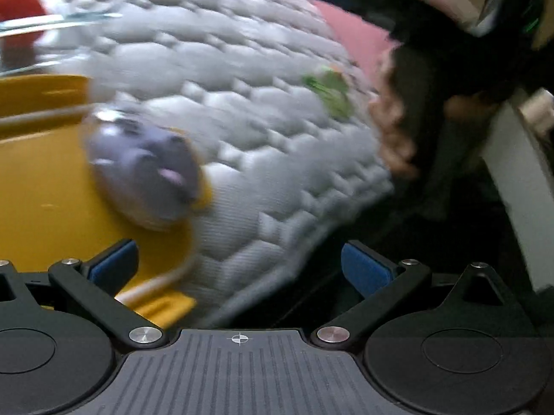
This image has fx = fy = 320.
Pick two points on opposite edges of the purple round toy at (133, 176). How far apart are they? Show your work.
Real size ≈ 5.9 cm
Opposite edges: (116, 208), (162, 126)
Size in pixels = √((162 - 116)² + (208 - 126)²) = 94 px
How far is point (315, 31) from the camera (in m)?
0.606
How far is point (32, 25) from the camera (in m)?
0.161
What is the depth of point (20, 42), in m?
0.190
